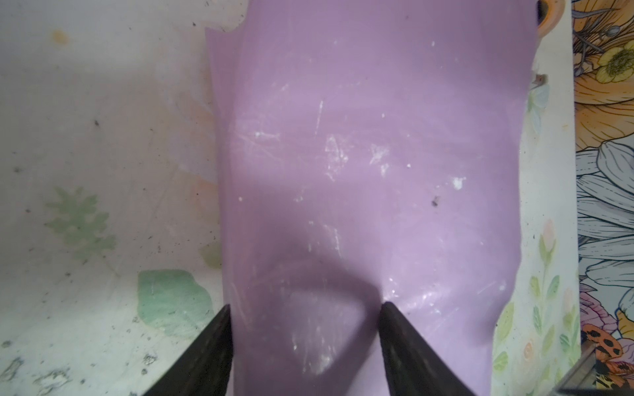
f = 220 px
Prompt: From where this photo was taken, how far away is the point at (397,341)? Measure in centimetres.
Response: 7.7 cm

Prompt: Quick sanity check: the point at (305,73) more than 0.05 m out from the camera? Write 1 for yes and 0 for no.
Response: 1

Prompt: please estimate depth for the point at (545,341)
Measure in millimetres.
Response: 335 mm

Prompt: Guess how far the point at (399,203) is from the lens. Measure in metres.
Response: 0.086 m

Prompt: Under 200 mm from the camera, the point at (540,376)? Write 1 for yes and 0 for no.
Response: 0

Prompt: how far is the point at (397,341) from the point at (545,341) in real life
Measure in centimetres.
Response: 44.6 cm

